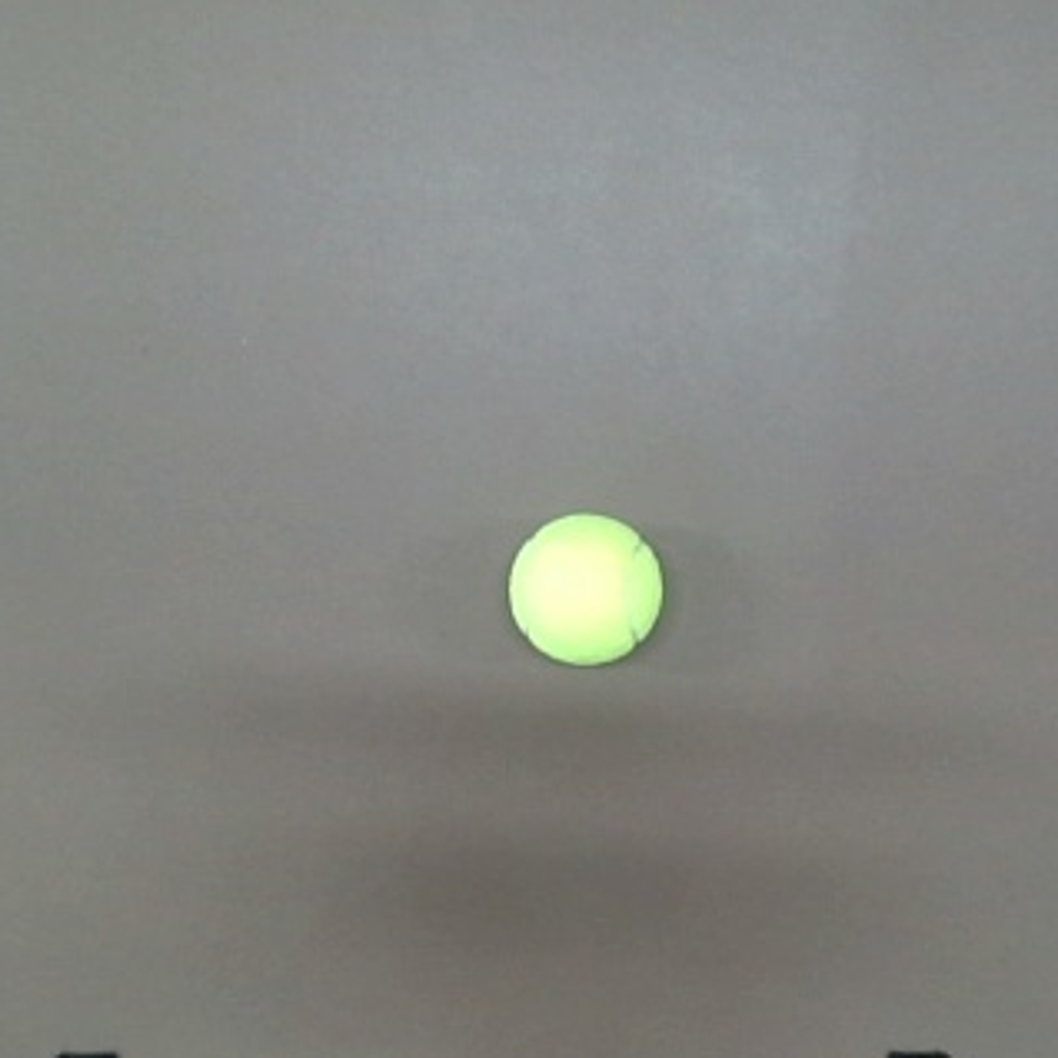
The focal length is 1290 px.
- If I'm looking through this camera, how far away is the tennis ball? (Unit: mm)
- 543 millimeters from the camera.
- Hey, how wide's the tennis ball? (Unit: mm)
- I'd say 64 millimeters.
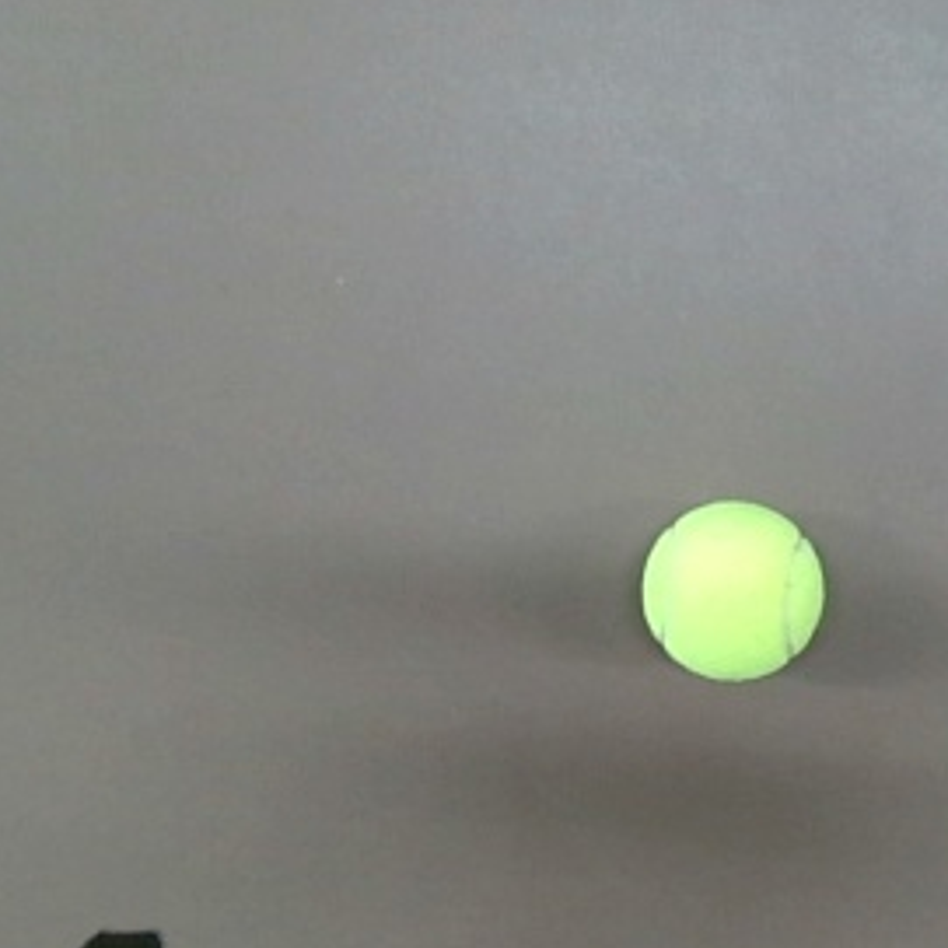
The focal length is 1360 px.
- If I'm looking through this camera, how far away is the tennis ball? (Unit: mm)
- 480 millimeters from the camera.
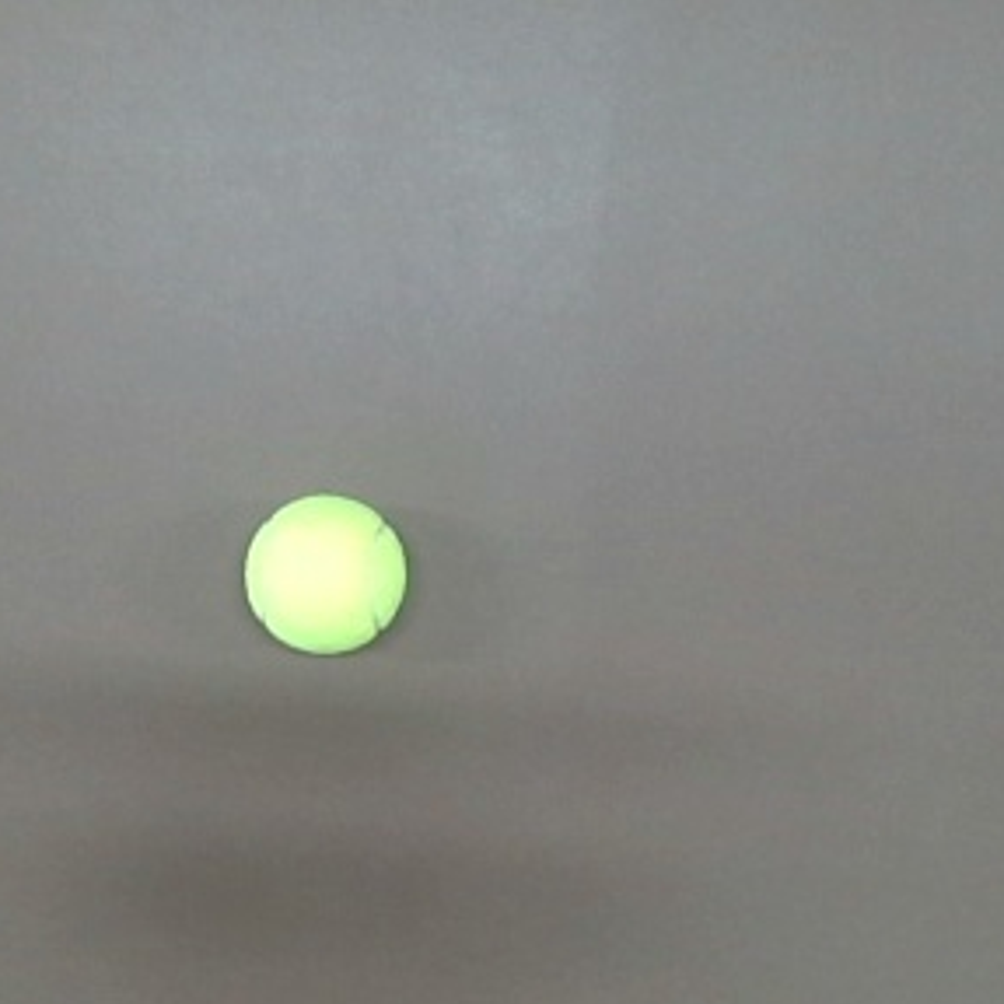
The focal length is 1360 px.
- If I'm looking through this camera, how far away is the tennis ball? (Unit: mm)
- 543 millimeters from the camera.
